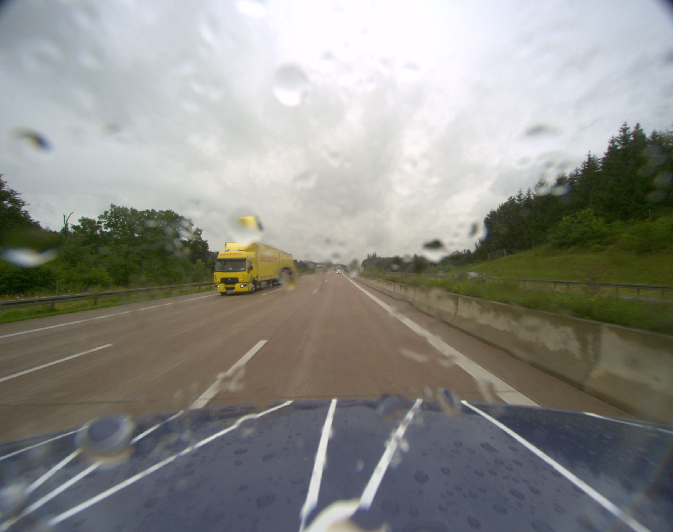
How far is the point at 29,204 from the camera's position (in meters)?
31.1

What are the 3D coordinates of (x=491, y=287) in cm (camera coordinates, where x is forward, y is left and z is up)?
(822, -504, -72)

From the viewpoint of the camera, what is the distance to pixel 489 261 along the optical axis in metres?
54.2

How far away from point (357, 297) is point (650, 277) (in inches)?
1076

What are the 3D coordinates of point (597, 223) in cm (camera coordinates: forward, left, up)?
(3465, -3542, 573)

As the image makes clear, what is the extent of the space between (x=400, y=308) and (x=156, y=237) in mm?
48025

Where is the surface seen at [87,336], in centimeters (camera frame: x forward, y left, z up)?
(710, 713, -202)

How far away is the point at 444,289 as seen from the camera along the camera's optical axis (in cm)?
837

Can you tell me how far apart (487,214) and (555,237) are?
2269cm

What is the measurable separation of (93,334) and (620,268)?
135 feet

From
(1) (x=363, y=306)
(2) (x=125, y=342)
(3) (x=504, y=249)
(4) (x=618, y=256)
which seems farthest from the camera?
(3) (x=504, y=249)

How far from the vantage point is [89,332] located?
7.81 metres

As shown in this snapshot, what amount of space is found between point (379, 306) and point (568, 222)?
43.4 meters

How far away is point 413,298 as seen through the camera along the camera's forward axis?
1028cm

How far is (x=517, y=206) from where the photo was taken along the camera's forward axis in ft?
181

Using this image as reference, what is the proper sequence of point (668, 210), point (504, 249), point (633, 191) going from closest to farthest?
point (668, 210) < point (633, 191) < point (504, 249)

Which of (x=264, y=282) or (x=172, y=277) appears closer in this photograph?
(x=264, y=282)

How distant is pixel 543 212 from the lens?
4980 centimetres

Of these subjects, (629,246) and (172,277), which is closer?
(629,246)

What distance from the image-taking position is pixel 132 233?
44.9m

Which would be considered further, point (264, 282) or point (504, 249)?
point (504, 249)

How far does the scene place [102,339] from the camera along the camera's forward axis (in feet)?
22.4

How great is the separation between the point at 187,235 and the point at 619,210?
73795 mm
